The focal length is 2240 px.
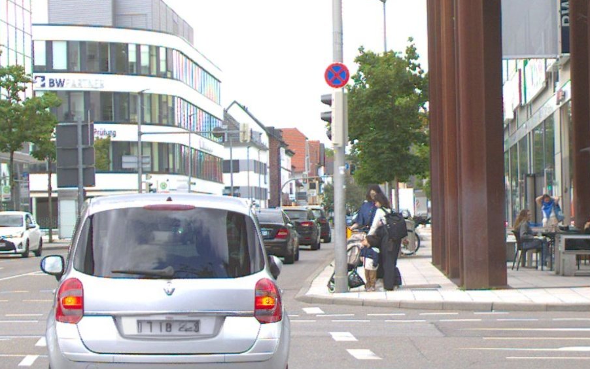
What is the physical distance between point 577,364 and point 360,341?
381 cm

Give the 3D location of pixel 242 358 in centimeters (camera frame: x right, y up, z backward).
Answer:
(-34, -112, -1457)

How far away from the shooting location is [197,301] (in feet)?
47.9

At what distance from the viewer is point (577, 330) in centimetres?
2574

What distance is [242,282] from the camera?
14667 mm

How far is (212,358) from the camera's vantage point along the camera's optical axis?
1454 cm

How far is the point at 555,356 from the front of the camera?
21438mm

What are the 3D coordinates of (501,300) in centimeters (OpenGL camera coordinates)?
(283, -159, -3071)

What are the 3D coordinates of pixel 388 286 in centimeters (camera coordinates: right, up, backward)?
(146, -159, -3512)

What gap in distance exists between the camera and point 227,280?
14610 millimetres

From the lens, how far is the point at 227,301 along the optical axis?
14.6m

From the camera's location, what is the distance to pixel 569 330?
2599 centimetres

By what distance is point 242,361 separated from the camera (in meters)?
14.6
